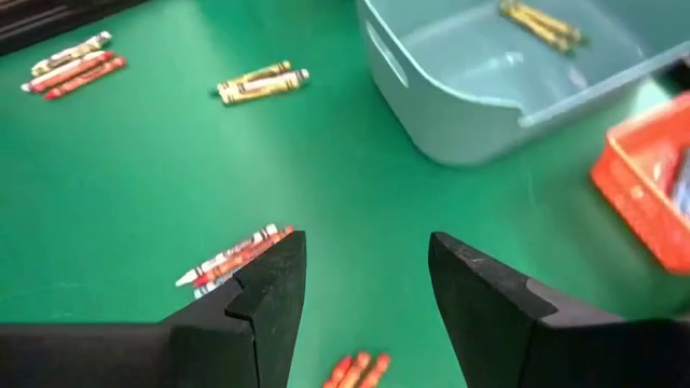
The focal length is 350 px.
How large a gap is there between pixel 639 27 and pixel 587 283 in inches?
9.87

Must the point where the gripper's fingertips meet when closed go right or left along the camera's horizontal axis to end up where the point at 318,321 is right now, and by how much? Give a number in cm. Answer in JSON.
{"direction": "left", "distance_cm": 2.9}

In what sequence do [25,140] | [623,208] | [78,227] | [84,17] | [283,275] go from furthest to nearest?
[84,17], [25,140], [78,227], [623,208], [283,275]

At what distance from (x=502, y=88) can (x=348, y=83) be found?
5.85 inches

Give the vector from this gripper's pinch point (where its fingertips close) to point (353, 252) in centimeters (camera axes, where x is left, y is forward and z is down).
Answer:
(0.2, 17.8, 3.2)

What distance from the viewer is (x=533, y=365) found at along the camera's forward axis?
6.0cm

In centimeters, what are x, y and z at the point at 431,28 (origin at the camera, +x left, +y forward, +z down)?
(-9.2, 36.2, -16.8)

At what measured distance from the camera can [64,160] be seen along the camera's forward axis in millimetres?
353

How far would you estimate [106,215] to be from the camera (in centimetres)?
32.3

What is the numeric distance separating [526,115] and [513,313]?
300 mm

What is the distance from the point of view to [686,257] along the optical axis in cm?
23.3

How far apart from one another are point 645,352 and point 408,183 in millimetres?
267

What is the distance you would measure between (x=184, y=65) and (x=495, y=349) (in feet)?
1.364

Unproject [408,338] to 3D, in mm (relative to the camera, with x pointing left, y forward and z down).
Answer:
(-48, 258, 110)

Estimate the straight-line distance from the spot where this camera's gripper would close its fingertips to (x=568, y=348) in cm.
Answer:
6.2

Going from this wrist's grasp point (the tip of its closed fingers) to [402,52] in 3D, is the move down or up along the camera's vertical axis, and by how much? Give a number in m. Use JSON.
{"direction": "up", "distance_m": 0.102}

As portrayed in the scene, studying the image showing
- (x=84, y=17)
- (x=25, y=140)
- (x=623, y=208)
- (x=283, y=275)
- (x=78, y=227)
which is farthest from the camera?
(x=84, y=17)

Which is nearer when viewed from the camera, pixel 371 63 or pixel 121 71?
pixel 371 63

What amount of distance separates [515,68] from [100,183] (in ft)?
1.374

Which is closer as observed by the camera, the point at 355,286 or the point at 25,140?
the point at 355,286

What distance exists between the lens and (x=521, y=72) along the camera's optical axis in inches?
13.22

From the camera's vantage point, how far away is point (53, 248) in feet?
1.033

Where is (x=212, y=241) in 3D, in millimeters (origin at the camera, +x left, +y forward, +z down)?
(112, 302, 45)

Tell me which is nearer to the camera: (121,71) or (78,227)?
(78,227)

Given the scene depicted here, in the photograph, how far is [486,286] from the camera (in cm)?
7.4

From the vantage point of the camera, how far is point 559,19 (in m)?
0.355

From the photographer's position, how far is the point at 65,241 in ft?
1.039
